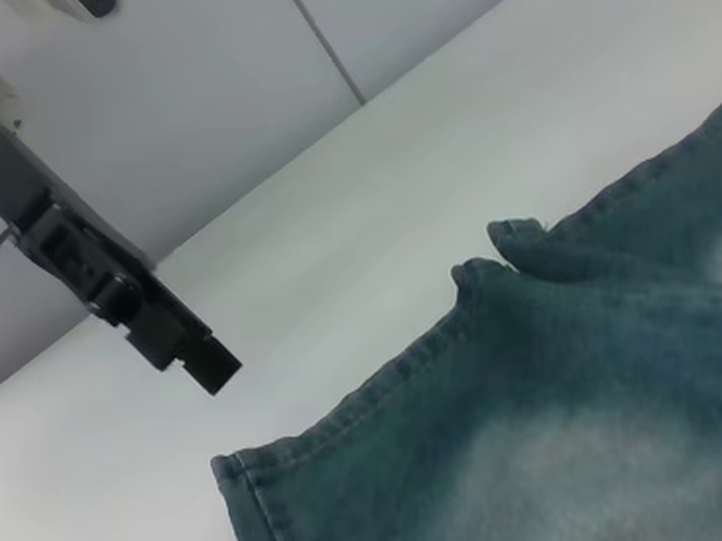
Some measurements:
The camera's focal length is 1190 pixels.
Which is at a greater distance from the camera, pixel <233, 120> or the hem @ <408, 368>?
Pixel <233, 120> is deeper.

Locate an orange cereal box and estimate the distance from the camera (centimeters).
This image doesn't seem to have an orange cereal box in it.

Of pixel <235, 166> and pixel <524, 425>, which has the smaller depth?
pixel <524, 425>

